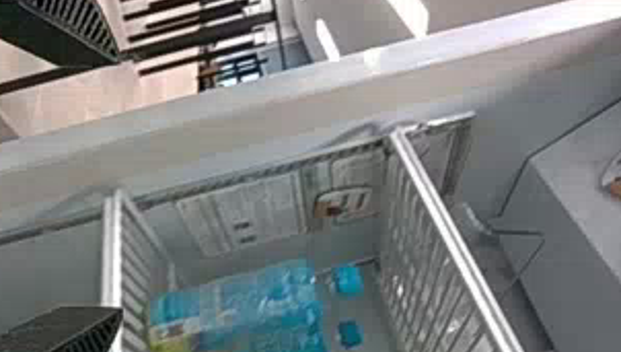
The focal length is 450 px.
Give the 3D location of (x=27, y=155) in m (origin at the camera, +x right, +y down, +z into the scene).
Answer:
(-0.261, -0.019, 0.394)

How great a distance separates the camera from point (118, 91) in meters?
2.421

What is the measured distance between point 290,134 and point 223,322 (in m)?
0.190

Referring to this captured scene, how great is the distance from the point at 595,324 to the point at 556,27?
0.340 metres

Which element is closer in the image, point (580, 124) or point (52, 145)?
point (52, 145)

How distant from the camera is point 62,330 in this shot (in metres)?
0.138

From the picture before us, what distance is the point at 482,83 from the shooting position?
1.510 ft

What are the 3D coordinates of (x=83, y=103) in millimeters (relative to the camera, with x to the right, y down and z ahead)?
(-974, -309, 1848)

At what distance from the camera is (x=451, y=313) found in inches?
16.15

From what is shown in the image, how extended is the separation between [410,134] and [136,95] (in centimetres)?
270.5

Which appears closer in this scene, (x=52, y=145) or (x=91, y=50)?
(x=91, y=50)

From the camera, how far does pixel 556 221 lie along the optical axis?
0.564m

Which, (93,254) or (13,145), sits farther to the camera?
(93,254)

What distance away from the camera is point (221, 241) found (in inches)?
22.02

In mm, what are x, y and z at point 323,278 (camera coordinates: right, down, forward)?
(19, 161, 699)

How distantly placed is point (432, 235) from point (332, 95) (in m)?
0.158

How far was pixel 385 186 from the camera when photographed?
533 mm

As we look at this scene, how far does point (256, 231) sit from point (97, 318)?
41.2 cm

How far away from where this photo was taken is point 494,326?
32.4cm

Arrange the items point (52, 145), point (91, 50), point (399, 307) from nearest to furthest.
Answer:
point (91, 50), point (52, 145), point (399, 307)

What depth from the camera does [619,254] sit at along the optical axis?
0.492m

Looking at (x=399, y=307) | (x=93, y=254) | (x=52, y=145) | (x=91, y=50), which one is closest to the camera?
(x=91, y=50)

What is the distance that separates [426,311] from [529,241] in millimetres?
133
